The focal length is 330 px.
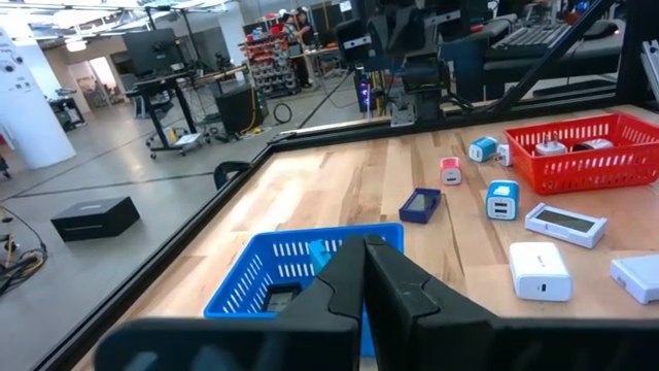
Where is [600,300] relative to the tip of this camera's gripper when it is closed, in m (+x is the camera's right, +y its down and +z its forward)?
(0.203, 0.070, 0.152)

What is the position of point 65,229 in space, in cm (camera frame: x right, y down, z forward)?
(-209.8, 31.9, 258.8)

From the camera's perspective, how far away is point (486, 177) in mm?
475

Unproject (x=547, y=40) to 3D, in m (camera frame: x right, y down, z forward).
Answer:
(0.552, -0.380, 0.848)

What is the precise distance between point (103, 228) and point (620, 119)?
2.973m

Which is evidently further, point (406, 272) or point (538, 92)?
point (538, 92)

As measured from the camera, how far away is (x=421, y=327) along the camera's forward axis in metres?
0.056

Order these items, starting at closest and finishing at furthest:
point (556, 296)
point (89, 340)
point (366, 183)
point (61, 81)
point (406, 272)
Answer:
point (406, 272), point (556, 296), point (89, 340), point (366, 183), point (61, 81)

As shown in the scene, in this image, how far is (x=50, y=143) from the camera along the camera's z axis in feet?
14.341

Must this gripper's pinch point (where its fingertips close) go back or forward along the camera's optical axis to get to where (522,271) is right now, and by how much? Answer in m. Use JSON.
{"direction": "forward", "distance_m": 0.161}

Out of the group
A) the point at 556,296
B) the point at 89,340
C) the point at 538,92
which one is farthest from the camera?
the point at 538,92

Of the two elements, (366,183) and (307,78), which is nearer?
(366,183)

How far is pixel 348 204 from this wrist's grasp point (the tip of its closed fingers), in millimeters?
379

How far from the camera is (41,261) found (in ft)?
7.691

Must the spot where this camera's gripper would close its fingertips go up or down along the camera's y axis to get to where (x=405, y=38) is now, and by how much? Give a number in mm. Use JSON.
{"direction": "up", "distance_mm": 226}

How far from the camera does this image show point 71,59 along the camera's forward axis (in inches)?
182.87

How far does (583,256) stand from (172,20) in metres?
5.400

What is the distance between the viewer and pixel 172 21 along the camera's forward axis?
452.1 centimetres

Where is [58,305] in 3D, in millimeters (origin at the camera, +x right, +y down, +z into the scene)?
(-1522, 649, 1829)

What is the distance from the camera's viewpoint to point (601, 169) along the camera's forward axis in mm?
379

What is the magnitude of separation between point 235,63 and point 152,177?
223.5 centimetres

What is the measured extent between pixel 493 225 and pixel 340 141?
43.5 centimetres

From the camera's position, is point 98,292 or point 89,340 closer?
point 89,340

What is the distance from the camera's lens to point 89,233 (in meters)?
2.546

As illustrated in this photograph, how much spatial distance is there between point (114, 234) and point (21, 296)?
63.0 cm

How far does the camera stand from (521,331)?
35 mm

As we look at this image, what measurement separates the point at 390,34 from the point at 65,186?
4.697 m
